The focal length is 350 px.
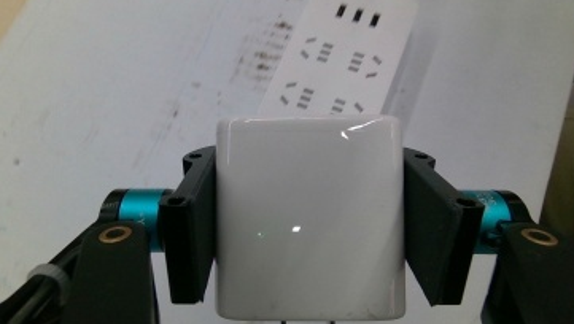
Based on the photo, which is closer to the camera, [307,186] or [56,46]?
[307,186]

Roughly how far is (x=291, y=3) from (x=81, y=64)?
0.205 m

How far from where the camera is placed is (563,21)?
0.297m

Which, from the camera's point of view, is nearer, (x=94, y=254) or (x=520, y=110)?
(x=94, y=254)

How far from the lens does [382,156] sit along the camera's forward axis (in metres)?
0.089

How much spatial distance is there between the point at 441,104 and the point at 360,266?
23.4 centimetres

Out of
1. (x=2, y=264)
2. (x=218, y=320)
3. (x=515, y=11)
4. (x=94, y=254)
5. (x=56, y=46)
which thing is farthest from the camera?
(x=56, y=46)

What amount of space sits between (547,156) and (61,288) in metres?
0.315

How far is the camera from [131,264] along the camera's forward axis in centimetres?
6.0

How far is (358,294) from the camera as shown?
0.292 feet

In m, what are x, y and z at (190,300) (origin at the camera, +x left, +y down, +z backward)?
(0.023, 0.032, -0.079)

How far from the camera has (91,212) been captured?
0.903ft

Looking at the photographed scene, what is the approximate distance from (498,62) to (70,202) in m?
0.373

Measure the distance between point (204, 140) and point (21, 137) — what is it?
0.171 metres

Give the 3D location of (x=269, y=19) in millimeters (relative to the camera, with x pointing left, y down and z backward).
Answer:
(16, -131, -318)

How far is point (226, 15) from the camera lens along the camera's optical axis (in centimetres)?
32.4

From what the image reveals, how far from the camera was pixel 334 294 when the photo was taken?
0.291 feet

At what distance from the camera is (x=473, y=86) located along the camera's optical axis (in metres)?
0.286

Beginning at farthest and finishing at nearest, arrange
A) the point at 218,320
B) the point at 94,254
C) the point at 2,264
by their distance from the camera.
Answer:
the point at 2,264 → the point at 218,320 → the point at 94,254

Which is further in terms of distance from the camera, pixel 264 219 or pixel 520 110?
pixel 520 110

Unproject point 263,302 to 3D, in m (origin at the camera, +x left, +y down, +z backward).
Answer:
(0.006, 0.037, -0.089)

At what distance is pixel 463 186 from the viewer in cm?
26.3

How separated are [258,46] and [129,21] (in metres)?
0.132
